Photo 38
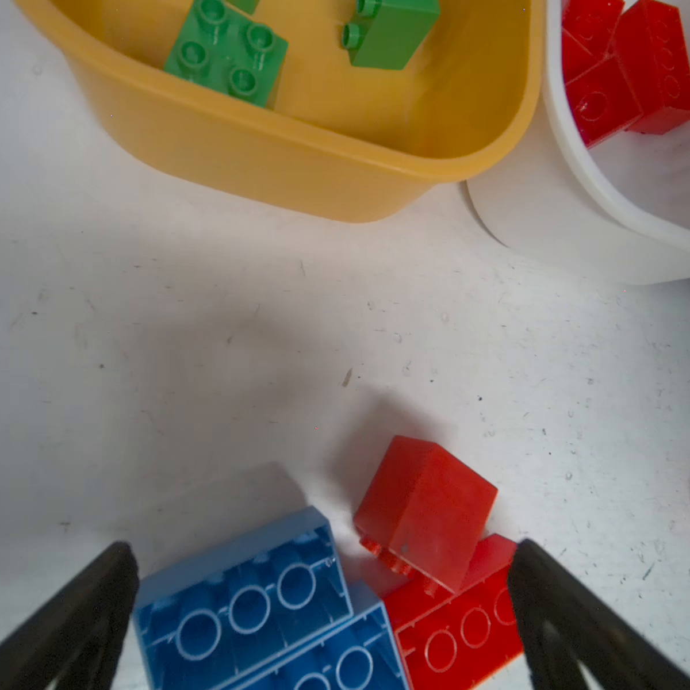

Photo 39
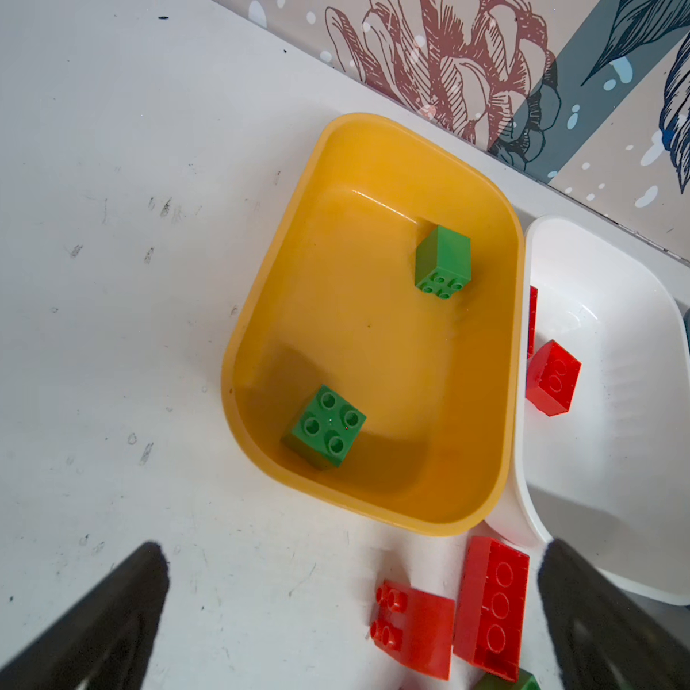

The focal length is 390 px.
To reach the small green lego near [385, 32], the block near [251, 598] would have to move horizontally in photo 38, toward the right.
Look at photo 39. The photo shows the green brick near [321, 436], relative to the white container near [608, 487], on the left.
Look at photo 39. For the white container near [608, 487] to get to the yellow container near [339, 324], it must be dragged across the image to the left.
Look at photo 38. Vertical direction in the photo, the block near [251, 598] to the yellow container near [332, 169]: up.
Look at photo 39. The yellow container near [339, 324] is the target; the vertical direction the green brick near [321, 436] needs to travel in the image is up.
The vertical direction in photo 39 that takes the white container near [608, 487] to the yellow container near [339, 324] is up.
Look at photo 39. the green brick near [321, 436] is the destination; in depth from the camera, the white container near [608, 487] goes closer
